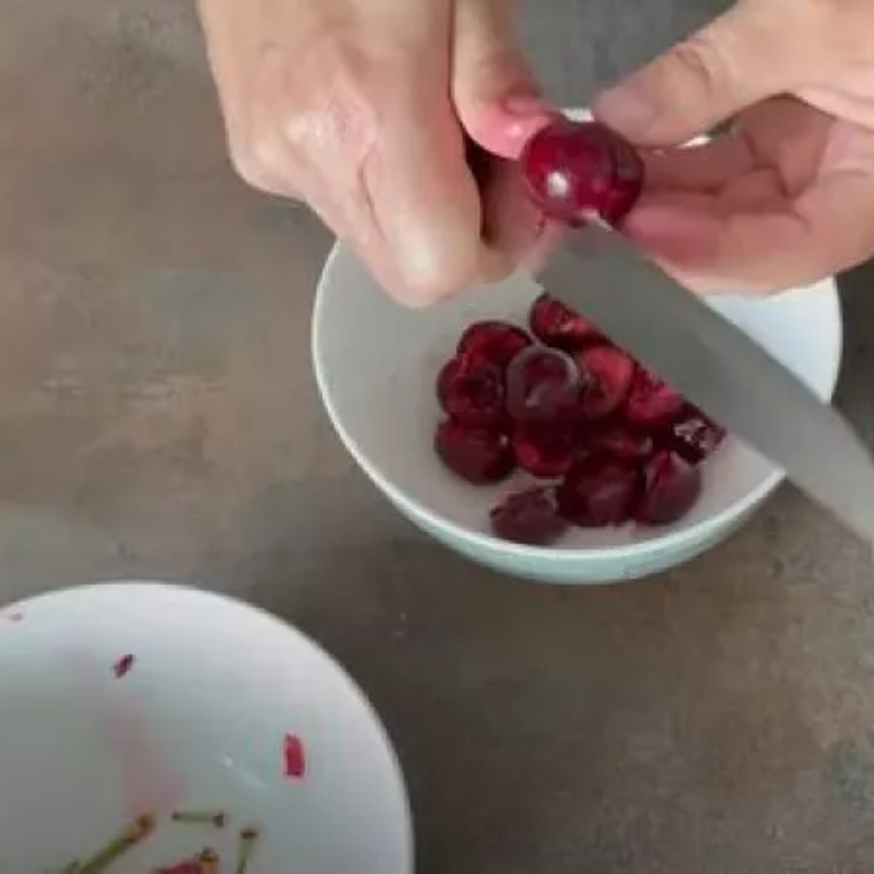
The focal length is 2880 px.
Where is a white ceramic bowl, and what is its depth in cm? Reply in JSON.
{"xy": [457, 511], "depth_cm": 70.5}
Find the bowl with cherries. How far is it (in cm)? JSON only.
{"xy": [550, 403], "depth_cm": 71.1}
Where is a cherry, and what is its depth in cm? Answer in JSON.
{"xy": [581, 171], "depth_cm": 61.1}
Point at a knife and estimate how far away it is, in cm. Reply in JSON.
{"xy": [727, 379], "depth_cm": 60.2}
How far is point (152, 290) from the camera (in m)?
0.769
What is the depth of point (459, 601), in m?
0.725
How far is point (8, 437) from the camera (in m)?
0.748
